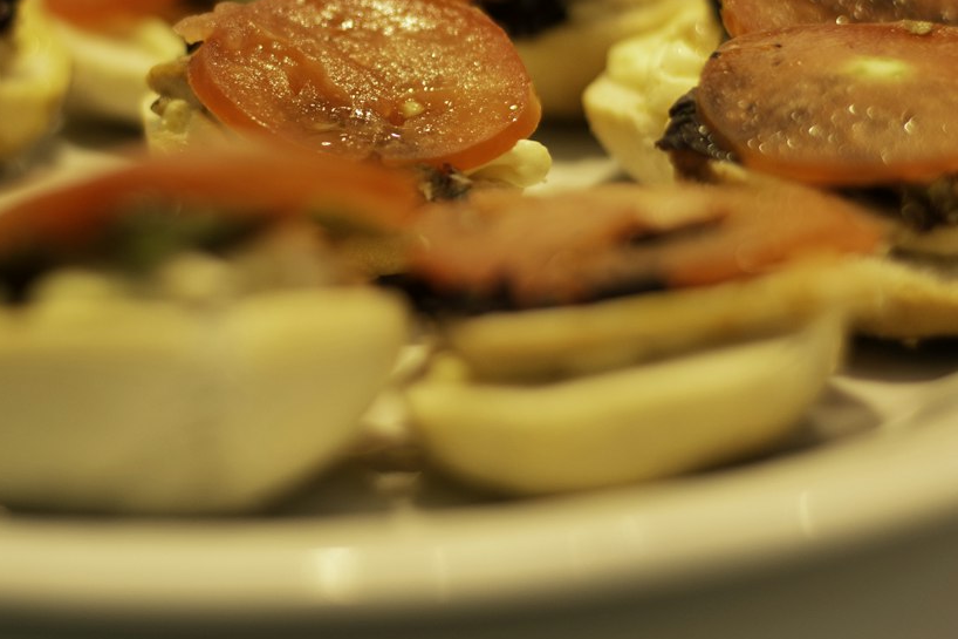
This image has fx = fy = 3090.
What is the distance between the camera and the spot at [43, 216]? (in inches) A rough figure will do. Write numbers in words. thirteen inches
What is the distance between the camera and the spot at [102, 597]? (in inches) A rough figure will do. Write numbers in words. thirteen inches
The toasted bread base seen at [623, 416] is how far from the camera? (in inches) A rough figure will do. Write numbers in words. fourteen inches
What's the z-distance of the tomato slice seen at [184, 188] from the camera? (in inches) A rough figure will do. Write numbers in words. thirteen inches
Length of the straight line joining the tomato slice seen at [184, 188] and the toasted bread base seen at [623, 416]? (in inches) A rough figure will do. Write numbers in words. two inches
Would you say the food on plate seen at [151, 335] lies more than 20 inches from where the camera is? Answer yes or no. no
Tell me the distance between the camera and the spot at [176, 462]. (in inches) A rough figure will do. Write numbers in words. fourteen inches
